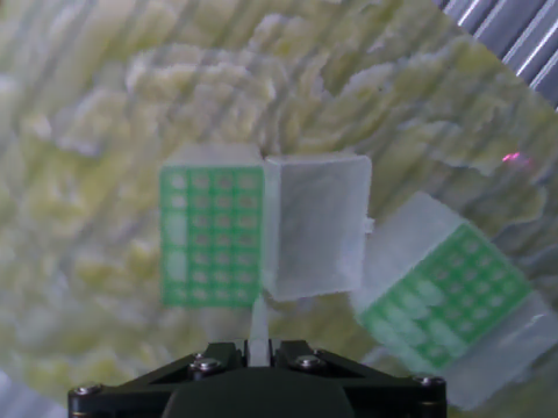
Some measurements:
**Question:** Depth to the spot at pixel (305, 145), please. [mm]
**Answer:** 546 mm

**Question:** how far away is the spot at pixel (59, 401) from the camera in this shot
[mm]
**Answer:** 627 mm

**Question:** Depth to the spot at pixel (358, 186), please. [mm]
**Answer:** 471 mm

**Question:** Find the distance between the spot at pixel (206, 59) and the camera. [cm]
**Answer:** 51.4 cm

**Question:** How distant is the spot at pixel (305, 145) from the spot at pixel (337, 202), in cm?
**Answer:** 9.9 cm

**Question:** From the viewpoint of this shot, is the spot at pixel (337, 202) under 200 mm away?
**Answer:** No

